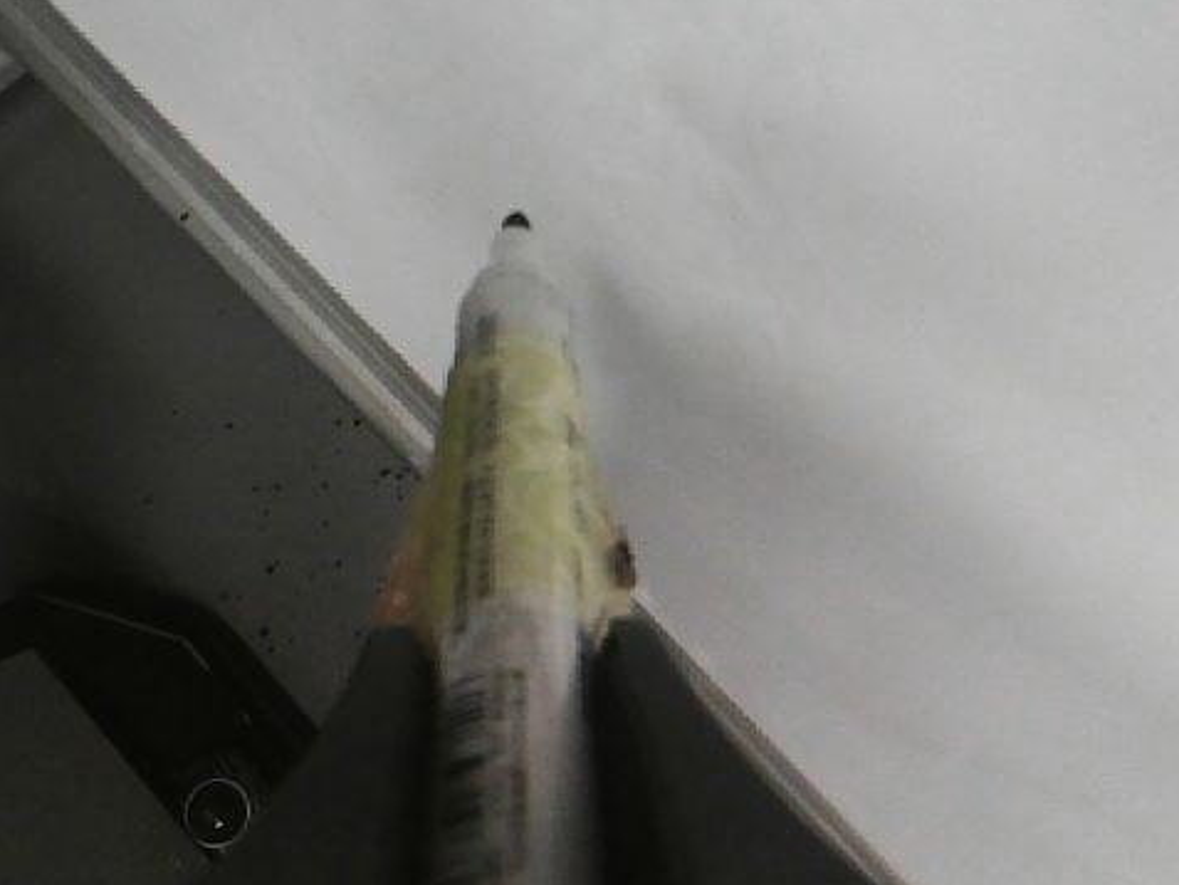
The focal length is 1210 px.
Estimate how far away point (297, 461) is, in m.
1.148
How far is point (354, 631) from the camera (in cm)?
111.0
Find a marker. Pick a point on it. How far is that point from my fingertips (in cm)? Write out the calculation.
Where the fingertips would meet: pixel (525, 720), depth ≈ 11.7 cm
Marker: pixel (505, 577), depth ≈ 11.3 cm
Forward = object depth - fingertip depth = 11.3 - 11.7 = -0.4 cm
Right of the fingertips ≈ -0.2 cm
Down from the fingertips ≈ -1.4 cm
Straight-line distance = √(forward² + right² + down²) = √((-0.4)² + (-0.2)² + (-1.4)²) = 1.5 cm
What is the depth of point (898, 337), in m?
0.209
